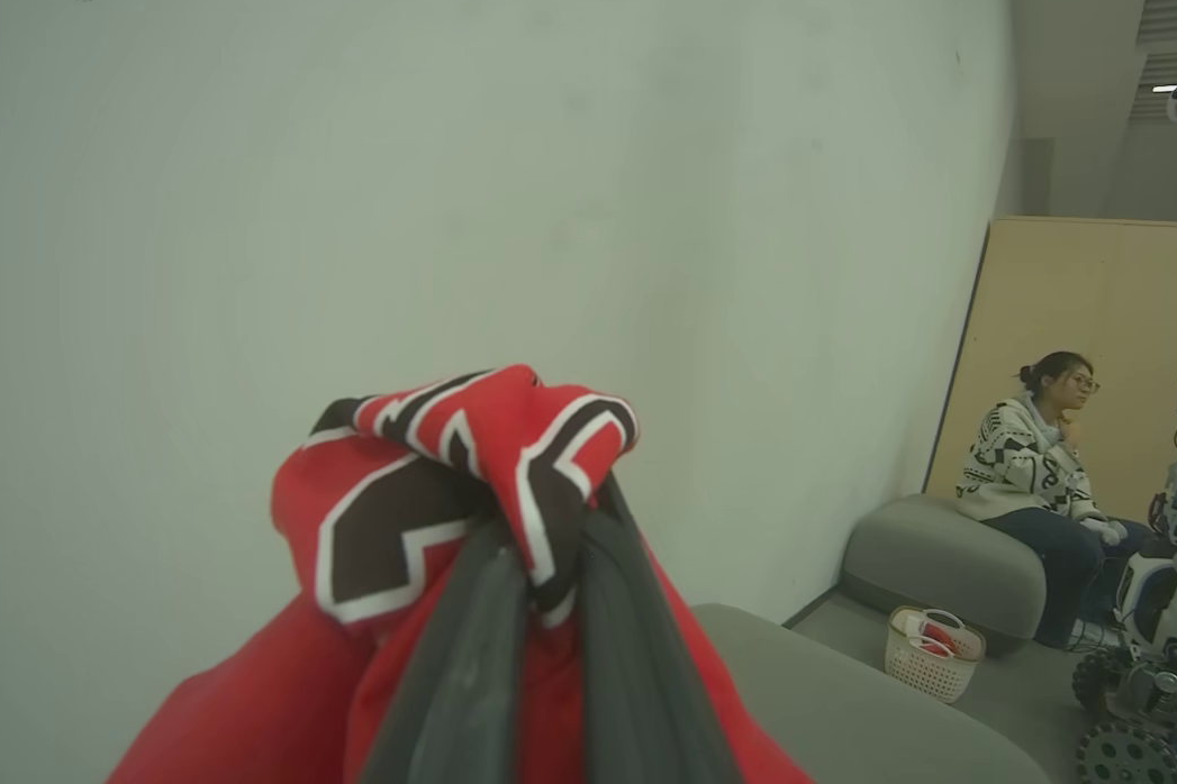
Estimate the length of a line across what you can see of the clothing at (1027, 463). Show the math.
Real span ≈ 37.9 cm
Edge pixels: (1027, 400), (1028, 508)
Apparent span = √((1028 - 1027)² + (508 - 400)²) = 108 px
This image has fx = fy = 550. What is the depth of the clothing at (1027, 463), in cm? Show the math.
Distance from the camera = focal length × real span / apparent span = 550 × 37.9 / 108 = 193.0 cm
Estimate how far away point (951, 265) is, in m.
1.91
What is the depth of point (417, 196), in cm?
44.1
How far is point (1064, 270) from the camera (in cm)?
219.6
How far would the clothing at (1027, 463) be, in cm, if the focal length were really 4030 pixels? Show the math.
Distance from the camera = focal length × real span / apparent span = 4030 × 37.9 / 108 = 1414.2 cm
